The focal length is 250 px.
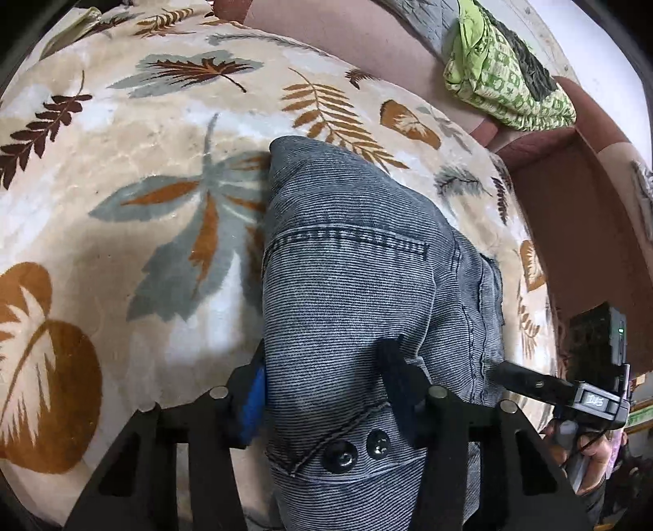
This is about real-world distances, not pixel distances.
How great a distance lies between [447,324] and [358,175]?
0.321 feet

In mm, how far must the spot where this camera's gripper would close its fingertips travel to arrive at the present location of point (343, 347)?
33

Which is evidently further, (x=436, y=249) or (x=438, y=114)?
(x=438, y=114)

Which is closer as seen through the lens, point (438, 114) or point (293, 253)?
point (293, 253)

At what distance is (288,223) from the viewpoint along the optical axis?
0.366ft

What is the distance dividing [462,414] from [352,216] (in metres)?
0.093

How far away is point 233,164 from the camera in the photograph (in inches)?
5.74

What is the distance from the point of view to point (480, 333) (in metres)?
0.149

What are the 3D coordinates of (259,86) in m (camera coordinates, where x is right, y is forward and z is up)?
(-0.065, 0.189, 0.194)

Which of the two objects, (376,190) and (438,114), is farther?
(438,114)

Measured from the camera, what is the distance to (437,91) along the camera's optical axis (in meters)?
0.410

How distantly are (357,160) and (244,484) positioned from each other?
0.190 meters

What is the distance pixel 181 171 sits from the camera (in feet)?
0.415

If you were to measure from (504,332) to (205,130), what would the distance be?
0.355 metres

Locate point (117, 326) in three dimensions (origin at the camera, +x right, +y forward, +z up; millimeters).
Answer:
(-97, 86, -21)

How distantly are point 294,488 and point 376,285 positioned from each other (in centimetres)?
9.7

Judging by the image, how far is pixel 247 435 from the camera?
67 mm

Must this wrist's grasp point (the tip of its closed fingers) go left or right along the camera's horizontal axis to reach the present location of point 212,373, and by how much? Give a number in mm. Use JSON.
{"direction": "left", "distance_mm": 52}

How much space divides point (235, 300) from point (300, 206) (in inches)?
2.23

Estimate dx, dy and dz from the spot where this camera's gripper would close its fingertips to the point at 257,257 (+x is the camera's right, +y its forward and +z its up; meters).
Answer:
(-0.037, 0.004, 0.048)

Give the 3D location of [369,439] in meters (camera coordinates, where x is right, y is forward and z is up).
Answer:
(0.019, 0.090, -0.067)

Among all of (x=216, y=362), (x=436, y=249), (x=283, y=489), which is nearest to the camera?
(x=283, y=489)

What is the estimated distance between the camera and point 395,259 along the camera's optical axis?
4.63 inches

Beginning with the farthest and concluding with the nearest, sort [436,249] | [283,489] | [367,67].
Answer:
[367,67] > [436,249] > [283,489]

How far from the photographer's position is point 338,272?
10.6 centimetres

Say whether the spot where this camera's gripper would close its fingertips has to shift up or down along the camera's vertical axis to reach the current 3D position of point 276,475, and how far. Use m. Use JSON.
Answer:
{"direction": "down", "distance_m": 0.047}

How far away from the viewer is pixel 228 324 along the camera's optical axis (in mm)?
115
